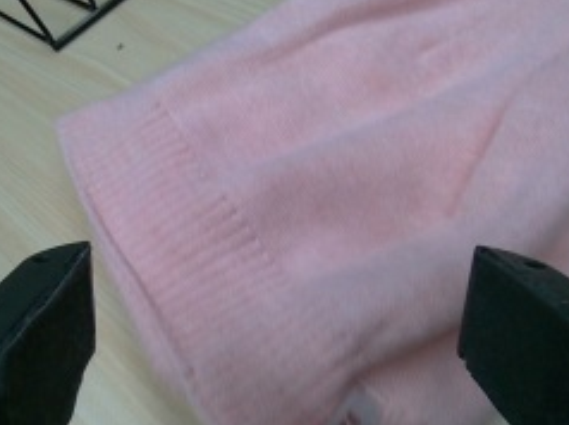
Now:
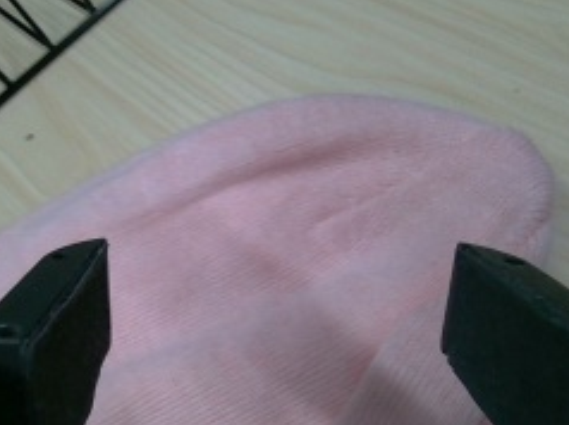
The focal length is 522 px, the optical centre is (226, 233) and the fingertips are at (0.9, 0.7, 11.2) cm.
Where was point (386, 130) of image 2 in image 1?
out of view
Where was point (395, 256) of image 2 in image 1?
[493, 72]
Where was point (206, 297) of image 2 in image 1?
[327, 115]
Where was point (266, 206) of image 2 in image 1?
[377, 40]
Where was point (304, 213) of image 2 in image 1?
[411, 44]
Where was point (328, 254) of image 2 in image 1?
[434, 76]
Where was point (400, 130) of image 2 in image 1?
out of view
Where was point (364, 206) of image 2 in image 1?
[463, 36]
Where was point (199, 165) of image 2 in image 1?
[315, 10]
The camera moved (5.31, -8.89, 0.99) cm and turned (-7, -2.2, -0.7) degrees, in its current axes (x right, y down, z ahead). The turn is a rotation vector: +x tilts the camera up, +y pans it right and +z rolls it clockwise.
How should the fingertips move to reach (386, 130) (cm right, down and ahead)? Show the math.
Match in image 1: out of view, so can't triangulate
Depth ≈ 17.5 cm
Right of the camera = (x - centre x) · depth / focal length = (386 - 226) · 17.5 / 522 = 5.4 cm
Down from the camera = (y - centre y) · depth / focal length = (130 - 233) · 17.5 / 522 = -3.5 cm
Offset = (right, down, depth) - fingertips = (5.4, -3.5, 17.5) - (0.9, 0.7, 11.2) = (4.5, -4.2, 6.3) cm
Between the fingers? no
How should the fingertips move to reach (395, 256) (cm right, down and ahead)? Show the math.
Match in image 1: (493, 72)
Lens distortion: small
Without the rotation = (493, 72) rotated by (7, 2.2, 0.7) degrees = (535, -2)
Shift in y = -2 - 256 = -258 px
Pixels from centre = -2 - 233 = -235 px
Depth = (focal length · move down - pixels from centre · move ahead) / shift = (522 · (-8.89) - (-235) · 0.99) / (-258) = (-4640.58 - (-232.65)) / (-258) = -4407.93 / (-258) = 17.1 cm
Right of the camera = (x - centre x) · depth / focal length = (395 - 226) · 17.1 / 522 = 5.5 cm
Down from the camera = (y - centre y) · depth / focal length = (256 - 233) · 17.1 / 522 = 0.8 cm
Offset = (right, down, depth) - fingertips = (5.5, 0.8, 17.1) - (0.9, 0.7, 11.2) = (4.6, 0.1, 5.9) cm
Between the fingers? no
